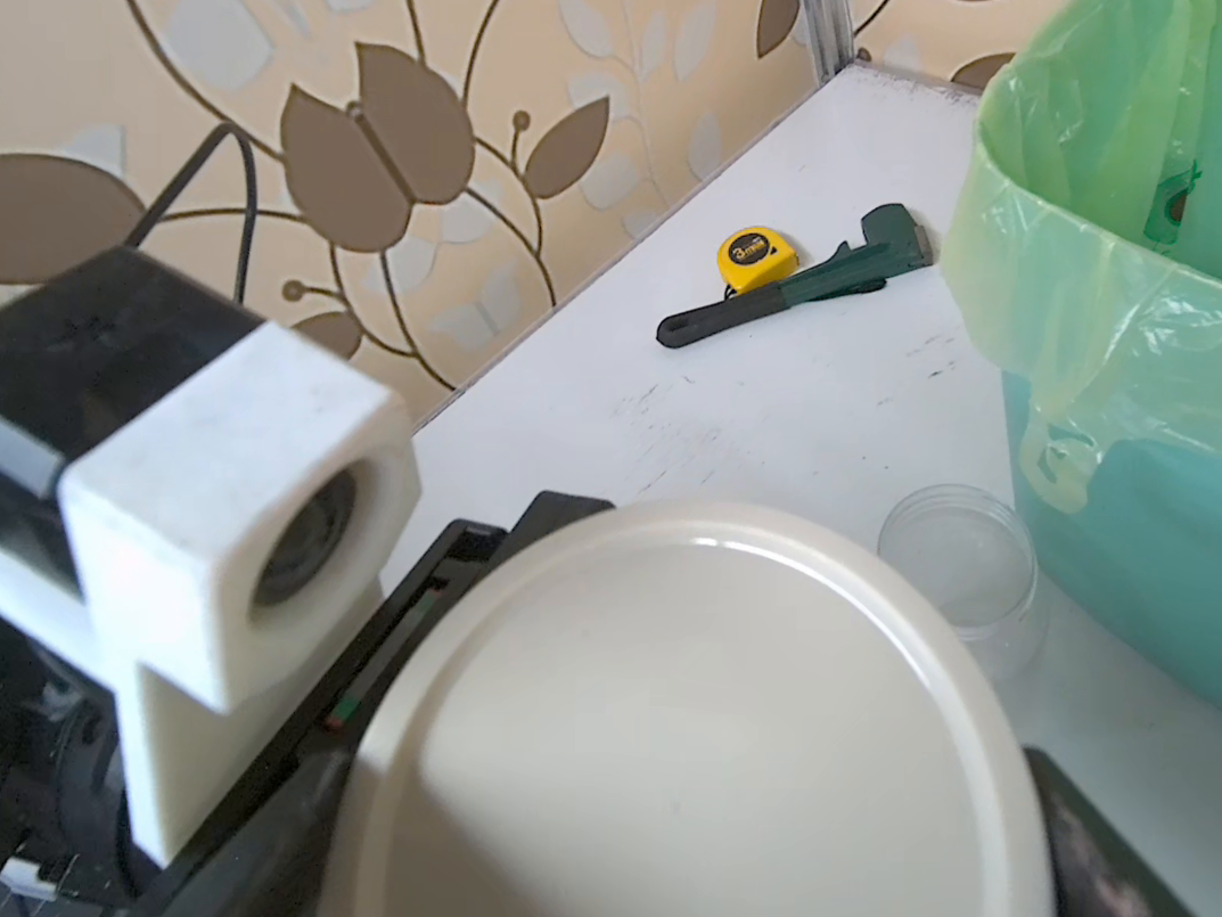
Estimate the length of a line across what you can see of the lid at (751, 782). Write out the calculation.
True span ≈ 8.1 cm
Edge pixels: (350, 782), (1030, 782)
Span in the image = 1030 - 350 = 680 px
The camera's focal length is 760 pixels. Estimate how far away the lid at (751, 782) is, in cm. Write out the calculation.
Distance = focal length * true span / span in the image = 760 * 8.1 / 680 = 9.1 cm
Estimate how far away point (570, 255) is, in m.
0.770
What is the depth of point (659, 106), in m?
0.762
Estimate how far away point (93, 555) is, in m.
0.084
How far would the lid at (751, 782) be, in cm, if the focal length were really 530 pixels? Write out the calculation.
Distance = focal length * true span / span in the image = 530 * 8.1 / 680 = 6.3 cm
